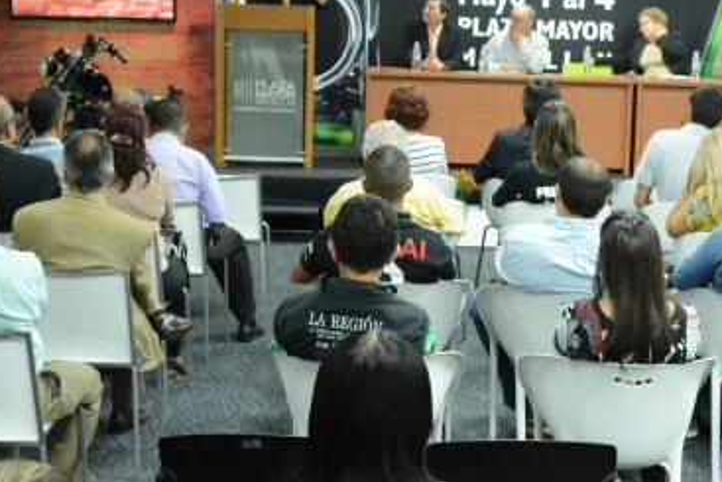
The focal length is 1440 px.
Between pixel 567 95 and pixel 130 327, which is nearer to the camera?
pixel 130 327

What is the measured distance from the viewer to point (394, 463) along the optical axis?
2.46 meters

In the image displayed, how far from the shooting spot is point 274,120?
36.1 feet

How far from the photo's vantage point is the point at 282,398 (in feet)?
20.7

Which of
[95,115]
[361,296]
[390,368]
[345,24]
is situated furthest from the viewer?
[345,24]

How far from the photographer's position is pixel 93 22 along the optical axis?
13476 mm

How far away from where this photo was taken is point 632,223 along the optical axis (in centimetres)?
407

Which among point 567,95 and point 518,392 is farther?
point 567,95

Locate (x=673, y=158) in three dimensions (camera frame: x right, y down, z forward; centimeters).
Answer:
(156, -42, 713)

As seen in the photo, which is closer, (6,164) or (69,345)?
(69,345)

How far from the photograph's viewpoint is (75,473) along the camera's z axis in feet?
16.6

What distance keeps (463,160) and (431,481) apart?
8692mm

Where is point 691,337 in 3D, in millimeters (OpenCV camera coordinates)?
(964, 281, 4135)

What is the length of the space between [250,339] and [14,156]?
1603 mm

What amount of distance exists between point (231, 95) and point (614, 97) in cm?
290

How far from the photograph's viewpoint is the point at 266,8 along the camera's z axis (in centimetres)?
1083

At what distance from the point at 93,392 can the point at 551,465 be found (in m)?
2.23

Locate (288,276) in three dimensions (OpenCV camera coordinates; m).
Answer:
(-0.46, 0.23, 9.24)

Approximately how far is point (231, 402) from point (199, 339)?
119 centimetres

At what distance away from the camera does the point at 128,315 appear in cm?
508

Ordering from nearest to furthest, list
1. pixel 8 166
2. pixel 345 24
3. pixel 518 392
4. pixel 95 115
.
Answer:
pixel 518 392 → pixel 8 166 → pixel 95 115 → pixel 345 24

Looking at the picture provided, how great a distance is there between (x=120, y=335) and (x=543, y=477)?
2281 millimetres

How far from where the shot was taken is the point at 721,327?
491 cm
